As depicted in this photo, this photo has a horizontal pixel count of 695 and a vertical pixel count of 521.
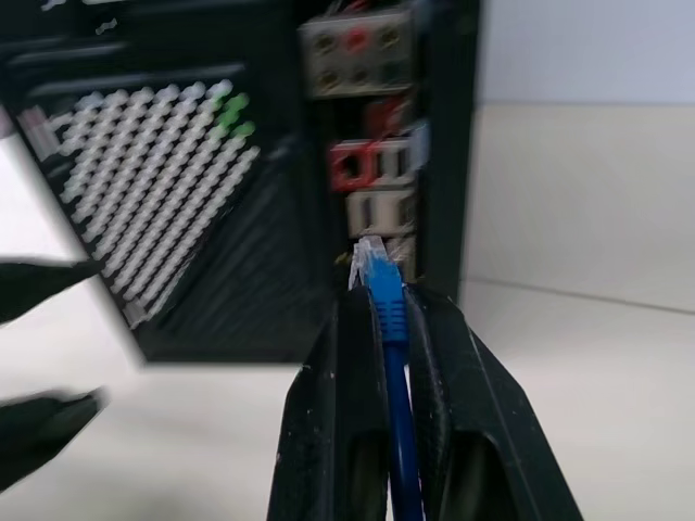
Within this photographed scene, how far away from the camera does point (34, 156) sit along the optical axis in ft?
0.59

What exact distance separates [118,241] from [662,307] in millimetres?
305

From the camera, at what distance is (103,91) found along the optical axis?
162 mm

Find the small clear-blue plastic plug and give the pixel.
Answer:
[369, 262]

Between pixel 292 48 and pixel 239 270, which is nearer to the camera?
pixel 292 48

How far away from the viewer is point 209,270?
0.21m

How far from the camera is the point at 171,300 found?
227 millimetres

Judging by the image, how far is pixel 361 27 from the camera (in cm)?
14.5

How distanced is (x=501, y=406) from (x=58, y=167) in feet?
0.65

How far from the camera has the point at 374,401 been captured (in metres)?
0.06

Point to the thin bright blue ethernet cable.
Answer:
(391, 327)

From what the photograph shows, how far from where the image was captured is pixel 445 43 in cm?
14.5

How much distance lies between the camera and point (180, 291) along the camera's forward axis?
22.4 cm

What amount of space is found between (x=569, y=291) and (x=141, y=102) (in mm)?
256

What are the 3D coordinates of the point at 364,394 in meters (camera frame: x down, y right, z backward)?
(0.019, 0.003, -0.062)

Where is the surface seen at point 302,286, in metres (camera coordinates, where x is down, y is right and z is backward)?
(0.013, -0.020, -0.217)

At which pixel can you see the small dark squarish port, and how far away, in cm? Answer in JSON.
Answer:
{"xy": [351, 166], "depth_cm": 17.7}

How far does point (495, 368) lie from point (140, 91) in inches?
6.27

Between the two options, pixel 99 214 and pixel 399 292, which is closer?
pixel 399 292

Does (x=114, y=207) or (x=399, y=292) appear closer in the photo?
(x=399, y=292)
